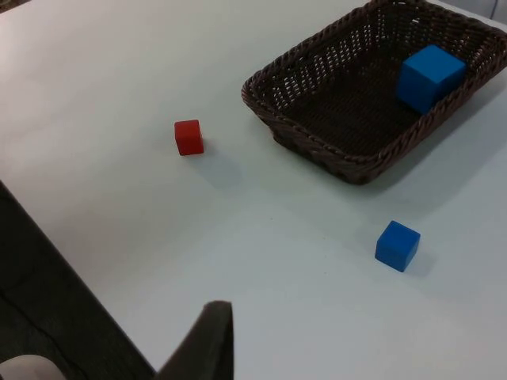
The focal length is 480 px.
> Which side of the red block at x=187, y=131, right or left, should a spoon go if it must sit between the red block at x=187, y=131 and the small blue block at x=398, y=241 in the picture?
Right.
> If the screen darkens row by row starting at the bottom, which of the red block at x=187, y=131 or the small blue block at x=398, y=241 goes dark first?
The small blue block.
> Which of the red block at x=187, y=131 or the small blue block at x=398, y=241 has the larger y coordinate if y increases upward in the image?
The red block.
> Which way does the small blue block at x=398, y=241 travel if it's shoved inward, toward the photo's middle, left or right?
Left.
